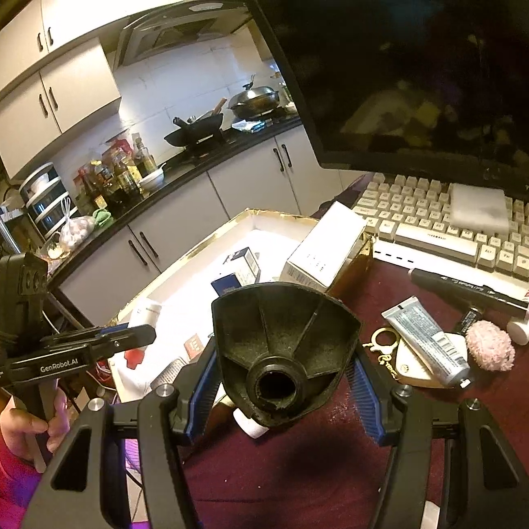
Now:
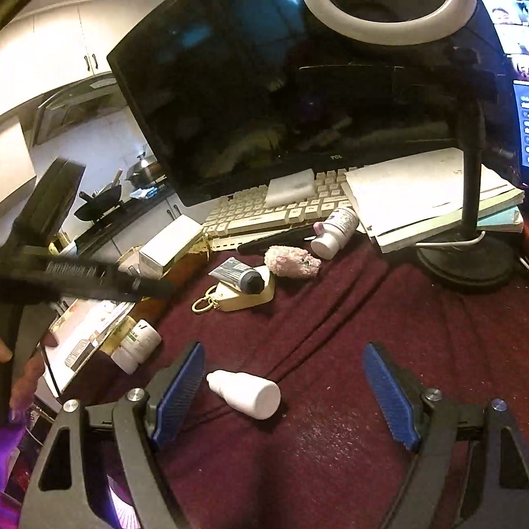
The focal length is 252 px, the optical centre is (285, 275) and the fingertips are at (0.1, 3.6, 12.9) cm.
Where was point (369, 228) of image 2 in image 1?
out of view
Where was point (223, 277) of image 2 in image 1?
[414, 343]
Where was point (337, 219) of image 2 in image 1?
out of view
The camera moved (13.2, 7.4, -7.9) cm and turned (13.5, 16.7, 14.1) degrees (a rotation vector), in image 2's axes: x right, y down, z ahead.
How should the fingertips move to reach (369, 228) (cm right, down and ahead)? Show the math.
Match in image 1: out of view, so can't triangulate
Depth by eye ≈ 24.5 cm
Right of the camera ≈ 8.7 cm
Down from the camera ≈ -4.9 cm
Offset = (right, down, depth) − fingertips = (8.7, -4.9, 24.5) − (0.1, 3.6, 12.9) = (8.6, -8.5, 11.6) cm
Is that point where the fingertips would close? no
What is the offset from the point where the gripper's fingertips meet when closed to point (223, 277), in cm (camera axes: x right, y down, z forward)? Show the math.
Match in image 1: (414, 343)
Lens distortion: too large to triangulate
Depth by eye ≈ 26.3 cm
Right of the camera = (x − centre x) × depth ÷ focal length = (223 − 285) × 26.3 ÷ 252 = -6.5 cm
Down from the camera = (y − centre y) × depth ÷ focal length = (277 − 275) × 26.3 ÷ 252 = 0.2 cm
Offset = (right, down, depth) − fingertips = (-6.5, 0.2, 26.3) − (0.1, 3.6, 12.9) = (-6.6, -3.4, 13.4) cm
Is that point where the fingertips would close? no
